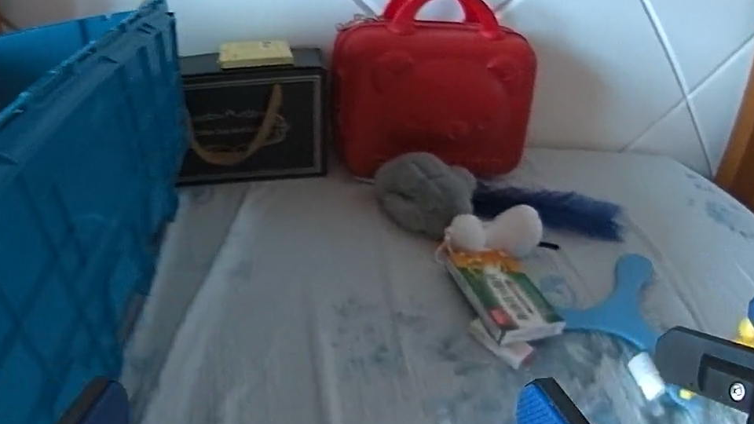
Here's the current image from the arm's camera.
If this image were projected onto a see-through screen, is the blue crate at <9, 280> on the left or right for viewers on the projector's side?
Options: right | left
Answer: left
Should a planner that only sees the right half of the picture be able to grasp the blue crate at <9, 280>?
Options: no | yes
Answer: no
